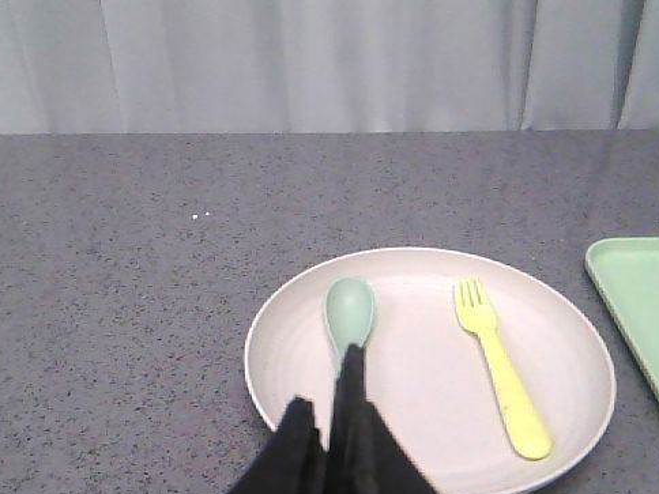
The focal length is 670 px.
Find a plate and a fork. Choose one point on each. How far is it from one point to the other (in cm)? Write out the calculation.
Plate: pixel (429, 387), depth ≈ 42.6 cm
Fork: pixel (530, 436), depth ≈ 37.9 cm
Difference in the image plane ≈ 5.5 cm
Depth difference = 42.6 - 37.9 = 4.7 cm
Total distance = sqrt(difference in the image plane^2 + depth difference^2) = sqrt(5.5^2 + 4.7^2) = 7.2 cm
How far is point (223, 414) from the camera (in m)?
0.412
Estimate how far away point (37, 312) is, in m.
0.494
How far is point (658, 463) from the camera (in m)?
0.381
